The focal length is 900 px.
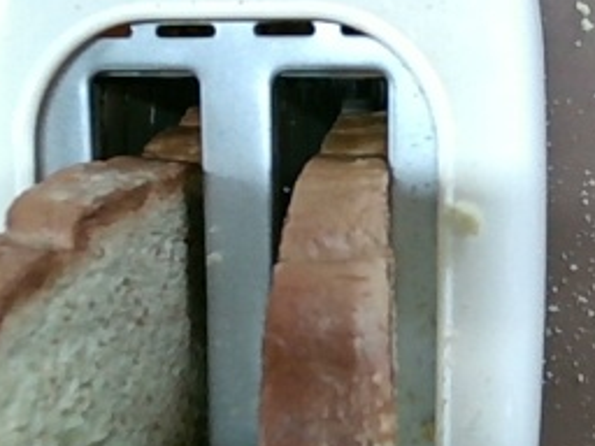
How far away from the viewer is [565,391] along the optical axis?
1.139 feet

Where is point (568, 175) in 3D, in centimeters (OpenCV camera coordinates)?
(10.3, -1.8, 33.4)

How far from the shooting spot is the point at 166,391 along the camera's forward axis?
0.201m

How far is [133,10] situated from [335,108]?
0.051 m

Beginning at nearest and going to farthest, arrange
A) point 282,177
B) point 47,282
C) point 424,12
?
point 47,282, point 424,12, point 282,177

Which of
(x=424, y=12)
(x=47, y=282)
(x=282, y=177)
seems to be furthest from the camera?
(x=282, y=177)

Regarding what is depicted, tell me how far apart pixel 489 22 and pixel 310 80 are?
4.3 centimetres

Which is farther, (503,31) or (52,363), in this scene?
(503,31)

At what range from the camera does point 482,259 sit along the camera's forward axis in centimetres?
18.5

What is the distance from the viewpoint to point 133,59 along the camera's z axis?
20.0 centimetres

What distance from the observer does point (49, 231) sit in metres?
0.164

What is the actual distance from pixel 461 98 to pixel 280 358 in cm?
7.6

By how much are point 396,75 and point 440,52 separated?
0.011 m

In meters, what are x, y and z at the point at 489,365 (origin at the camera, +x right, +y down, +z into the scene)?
(0.041, 0.030, 0.189)

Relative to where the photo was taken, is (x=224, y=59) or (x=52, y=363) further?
(x=224, y=59)

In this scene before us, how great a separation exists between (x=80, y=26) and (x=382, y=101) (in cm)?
7.0

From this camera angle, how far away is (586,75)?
0.326 metres

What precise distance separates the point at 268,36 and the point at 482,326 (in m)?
0.076

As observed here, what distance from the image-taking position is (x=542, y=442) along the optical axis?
0.353 m

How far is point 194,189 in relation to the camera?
0.208 meters

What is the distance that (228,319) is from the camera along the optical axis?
0.206 m

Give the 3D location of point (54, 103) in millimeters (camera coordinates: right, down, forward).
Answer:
(-54, -27, 205)
